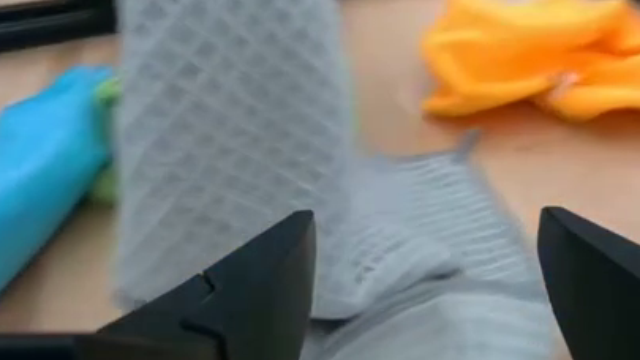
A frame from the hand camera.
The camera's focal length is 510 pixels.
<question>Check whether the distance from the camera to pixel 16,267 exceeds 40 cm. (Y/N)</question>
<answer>N</answer>
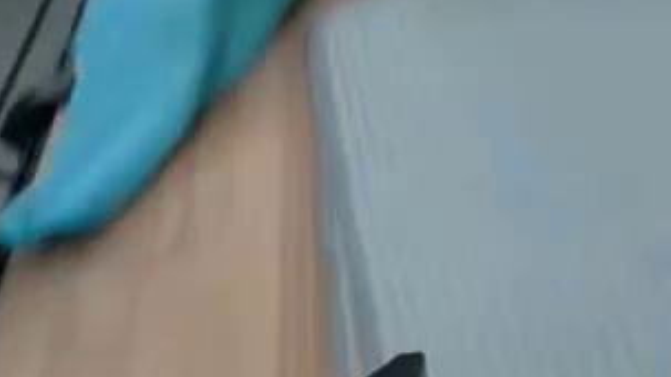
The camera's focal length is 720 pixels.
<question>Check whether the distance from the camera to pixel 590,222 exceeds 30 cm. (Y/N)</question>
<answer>N</answer>
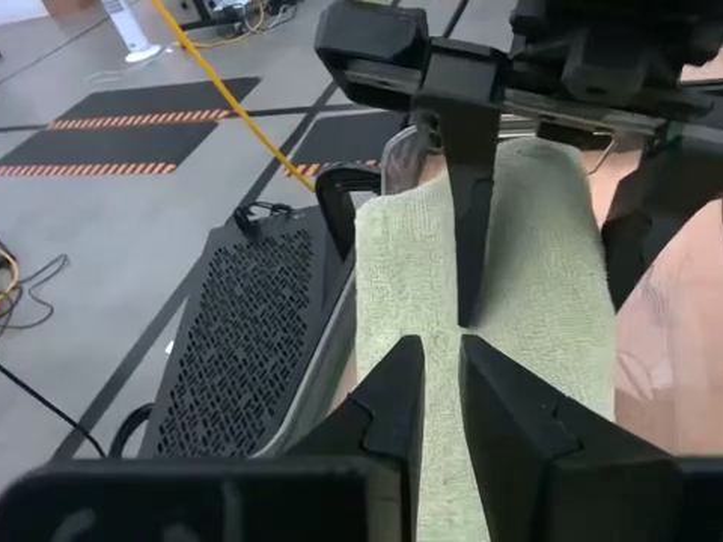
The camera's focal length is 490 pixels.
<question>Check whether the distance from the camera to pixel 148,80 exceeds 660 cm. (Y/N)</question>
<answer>N</answer>
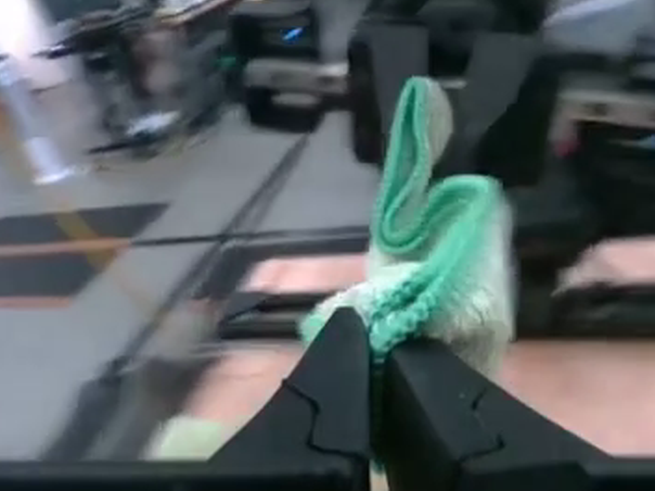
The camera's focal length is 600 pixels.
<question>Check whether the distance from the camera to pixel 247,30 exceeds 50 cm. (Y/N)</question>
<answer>N</answer>
